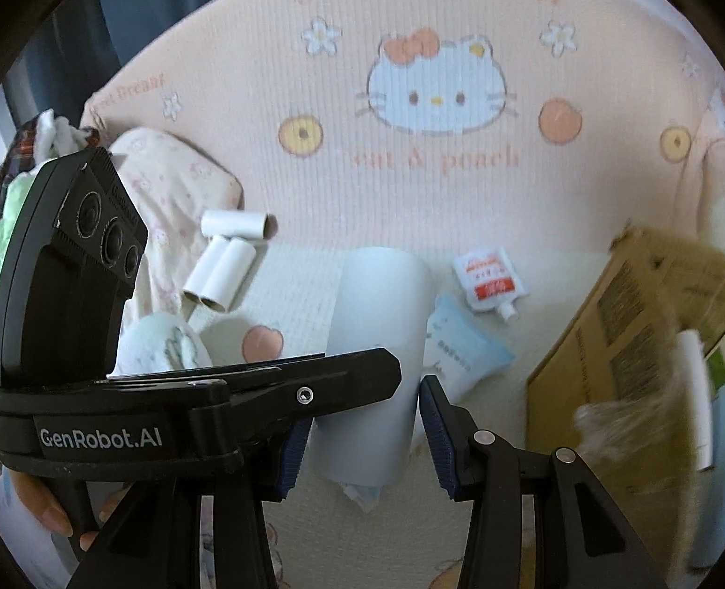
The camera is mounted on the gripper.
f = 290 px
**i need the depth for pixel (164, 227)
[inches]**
Roughly 13.4in

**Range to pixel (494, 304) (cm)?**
Roughly 27.5cm

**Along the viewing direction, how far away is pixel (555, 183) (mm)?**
Roughly 291mm

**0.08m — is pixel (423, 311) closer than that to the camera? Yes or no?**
No

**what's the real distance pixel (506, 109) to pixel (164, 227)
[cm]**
Roughly 48.9cm

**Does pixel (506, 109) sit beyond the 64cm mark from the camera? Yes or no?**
No

